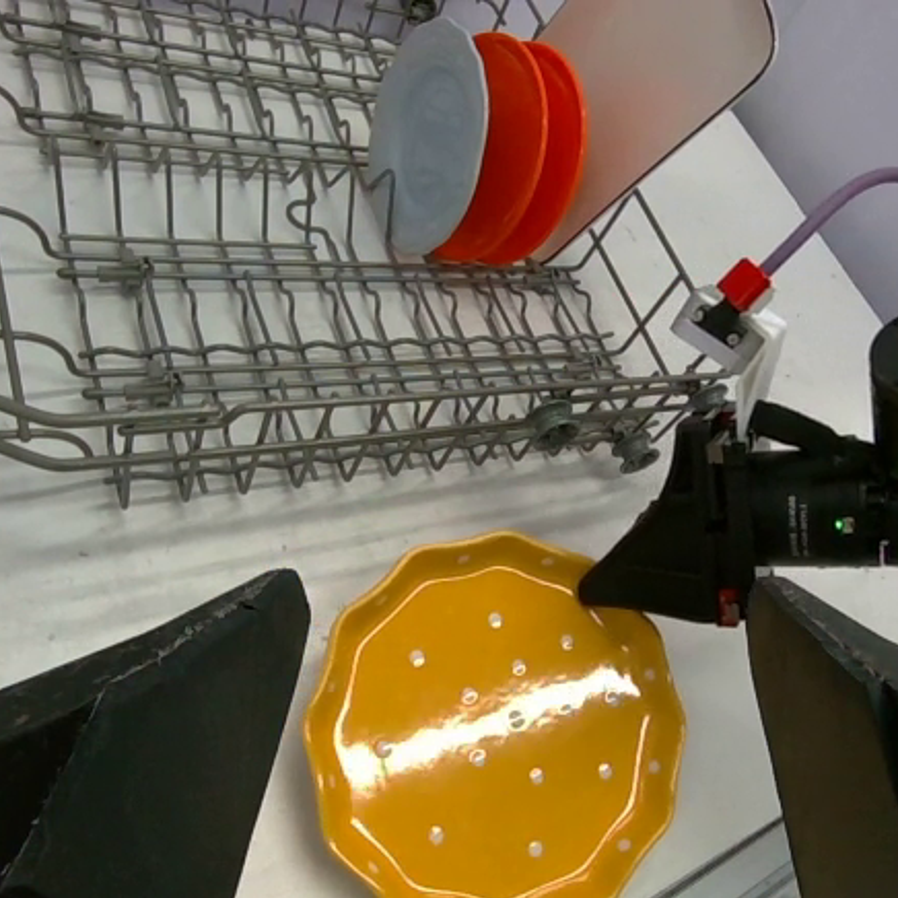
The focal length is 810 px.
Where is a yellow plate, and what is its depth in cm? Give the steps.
Pixel: (495, 721)
Edges: (359, 601), (627, 877)
Size in pixels = √((627 - 359)² + (877 - 601)²) = 385 px
Physical size ≈ 19.1 cm
Distance from the camera = focal length · physical size / size in pixels = 810 · 19.1 / 385 = 40.2 cm
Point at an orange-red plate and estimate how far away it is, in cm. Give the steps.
Pixel: (517, 101)
Edges: (480, 256), (519, 41)
Size in pixels = √((519 - 480)² + (256 - 41)²) = 219 px
Physical size ≈ 13.5 cm
Distance from the camera = focal length · physical size / size in pixels = 810 · 13.5 / 219 = 49.9 cm
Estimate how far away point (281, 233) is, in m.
0.539
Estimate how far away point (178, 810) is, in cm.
10.1
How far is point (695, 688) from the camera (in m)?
0.508
